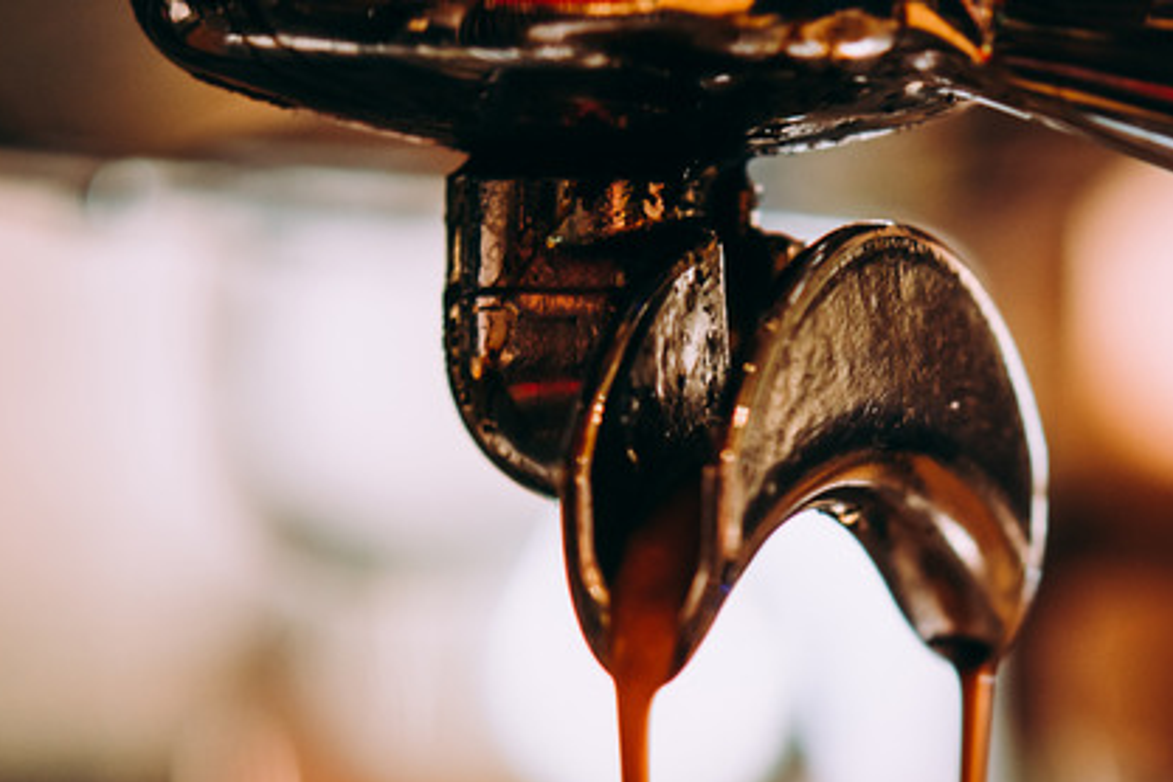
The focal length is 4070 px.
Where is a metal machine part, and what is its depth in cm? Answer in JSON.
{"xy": [746, 392], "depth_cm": 26.8}
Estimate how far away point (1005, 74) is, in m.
0.274
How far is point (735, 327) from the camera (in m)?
0.274
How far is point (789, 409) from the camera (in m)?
0.272
